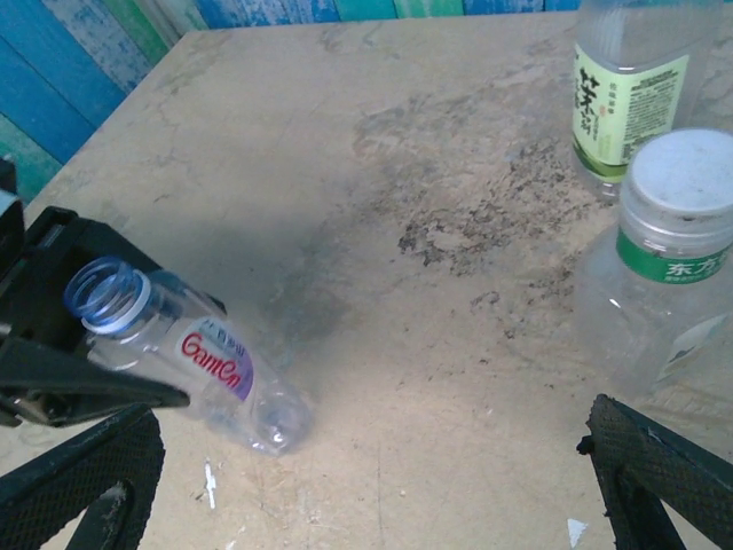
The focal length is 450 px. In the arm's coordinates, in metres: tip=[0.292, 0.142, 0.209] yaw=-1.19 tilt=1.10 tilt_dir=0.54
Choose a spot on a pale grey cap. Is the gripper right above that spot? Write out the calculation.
Pale grey cap: at (684, 172)
Spot straight below the gripper: (484, 518)
Error right in the image ≈ 0.098 m
Error up in the image ≈ 0.088 m
Image right, in the arm's axes = (cos(yaw), sin(yaw)) = (cos(-1.19), sin(-1.19)) = (0.372, -0.928)
Image up, in the arm's axes = (-sin(yaw), cos(yaw)) = (0.928, 0.372)
Move = error right × image right + error up × image up = 0.098 × (0.372, -0.928) + 0.088 × (0.928, 0.372) = (0.118, -0.058) m
Goal = tip + move = (0.292, 0.142) + (0.118, -0.058) = (0.410, 0.084) m
Length of the move = √(0.118² + (-0.058)²) = 0.131 m
Lined up (within 0.02 m)? 0.131 ≥ 0.02, so no
